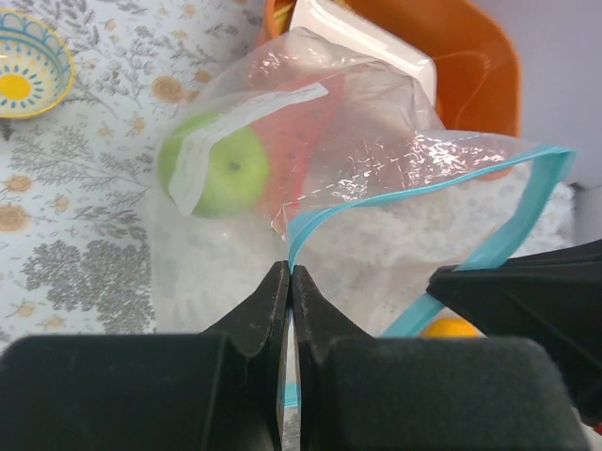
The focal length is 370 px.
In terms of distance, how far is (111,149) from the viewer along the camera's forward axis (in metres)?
0.441

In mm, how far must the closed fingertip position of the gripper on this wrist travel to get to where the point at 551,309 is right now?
122

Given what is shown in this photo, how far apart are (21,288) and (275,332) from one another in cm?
40.3

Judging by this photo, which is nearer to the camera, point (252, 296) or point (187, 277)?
point (252, 296)

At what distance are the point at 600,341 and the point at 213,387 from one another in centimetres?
19.4

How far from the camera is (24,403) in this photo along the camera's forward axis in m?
0.030

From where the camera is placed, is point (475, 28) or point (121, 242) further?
point (475, 28)

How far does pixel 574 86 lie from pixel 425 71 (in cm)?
28.3

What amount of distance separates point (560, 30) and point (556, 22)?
0.054 ft

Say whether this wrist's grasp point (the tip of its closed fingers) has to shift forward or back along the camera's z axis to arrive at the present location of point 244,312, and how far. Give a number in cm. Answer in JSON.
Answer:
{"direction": "back", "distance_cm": 5.5}

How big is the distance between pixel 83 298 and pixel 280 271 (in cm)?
34.9

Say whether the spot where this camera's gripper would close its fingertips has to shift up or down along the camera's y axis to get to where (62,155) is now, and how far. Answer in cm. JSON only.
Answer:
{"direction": "up", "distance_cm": 10.2}

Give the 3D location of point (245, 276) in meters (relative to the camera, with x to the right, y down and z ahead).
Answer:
(-0.061, 0.061, 0.476)

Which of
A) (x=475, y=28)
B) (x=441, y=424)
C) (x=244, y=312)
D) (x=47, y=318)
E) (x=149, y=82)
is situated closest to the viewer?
(x=441, y=424)

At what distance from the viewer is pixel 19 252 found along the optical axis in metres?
0.380

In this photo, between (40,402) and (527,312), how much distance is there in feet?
0.635

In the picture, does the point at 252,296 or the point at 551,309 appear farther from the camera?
the point at 551,309

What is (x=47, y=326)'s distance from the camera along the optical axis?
376 mm

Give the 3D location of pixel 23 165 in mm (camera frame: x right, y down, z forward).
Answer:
(-296, -69, 399)

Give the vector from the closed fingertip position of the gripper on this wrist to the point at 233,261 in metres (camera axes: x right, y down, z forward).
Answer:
(-0.075, 0.024, 0.324)

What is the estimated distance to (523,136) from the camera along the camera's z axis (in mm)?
763

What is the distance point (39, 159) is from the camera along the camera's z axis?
0.406 meters

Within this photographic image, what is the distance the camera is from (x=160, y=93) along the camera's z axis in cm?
48.1

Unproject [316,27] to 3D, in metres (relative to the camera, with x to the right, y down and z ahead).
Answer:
(0.032, -0.280, 0.509)

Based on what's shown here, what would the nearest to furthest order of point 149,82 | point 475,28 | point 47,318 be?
point 47,318, point 149,82, point 475,28

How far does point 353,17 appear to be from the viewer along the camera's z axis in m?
0.535

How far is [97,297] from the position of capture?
1.316 ft
